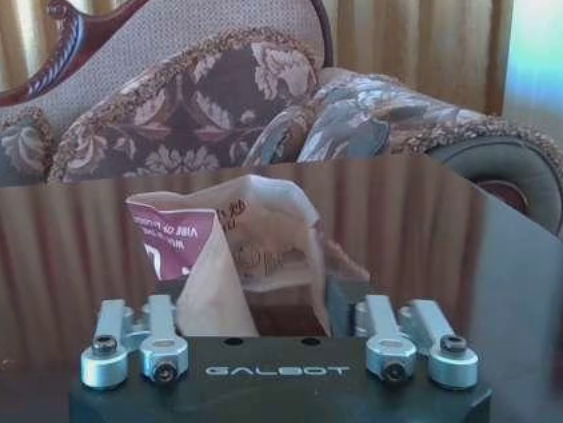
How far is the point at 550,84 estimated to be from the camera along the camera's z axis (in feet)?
5.774

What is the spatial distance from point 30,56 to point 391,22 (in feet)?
4.902

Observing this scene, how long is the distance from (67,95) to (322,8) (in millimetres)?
825

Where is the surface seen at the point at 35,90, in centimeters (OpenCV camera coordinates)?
(-73.9, -36.4, 148.4)

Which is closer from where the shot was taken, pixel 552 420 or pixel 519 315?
pixel 552 420

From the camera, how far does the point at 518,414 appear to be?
21.4 centimetres

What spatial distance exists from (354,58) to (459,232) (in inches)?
78.80

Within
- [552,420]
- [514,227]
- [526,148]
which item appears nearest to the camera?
[552,420]

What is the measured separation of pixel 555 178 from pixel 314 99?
62.8 cm

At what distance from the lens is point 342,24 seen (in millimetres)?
2171

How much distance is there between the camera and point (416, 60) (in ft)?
7.466

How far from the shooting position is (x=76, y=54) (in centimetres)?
148.5

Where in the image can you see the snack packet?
(227, 248)

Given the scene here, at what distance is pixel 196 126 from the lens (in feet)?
4.375

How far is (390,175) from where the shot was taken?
451 millimetres

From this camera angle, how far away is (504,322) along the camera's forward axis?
268 millimetres

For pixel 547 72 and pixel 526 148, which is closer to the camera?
pixel 526 148

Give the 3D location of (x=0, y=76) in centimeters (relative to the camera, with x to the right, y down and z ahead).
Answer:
(-109.2, -52.3, 190.4)
